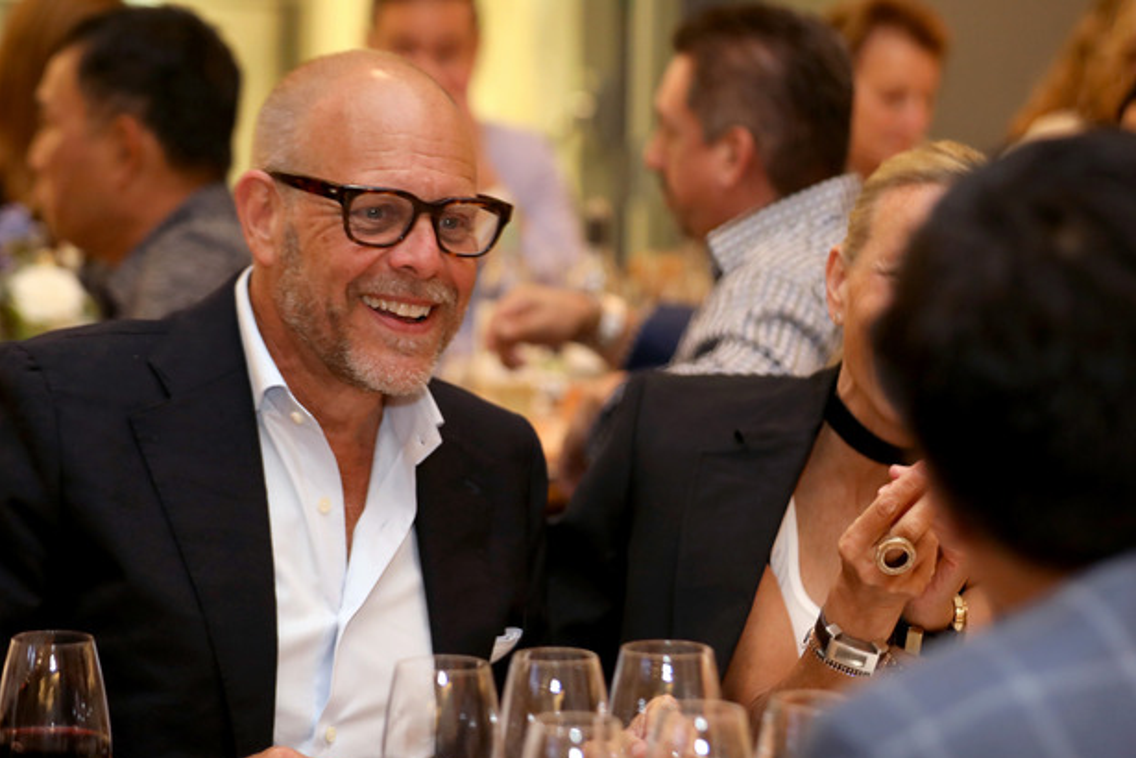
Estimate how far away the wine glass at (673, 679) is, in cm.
162.6
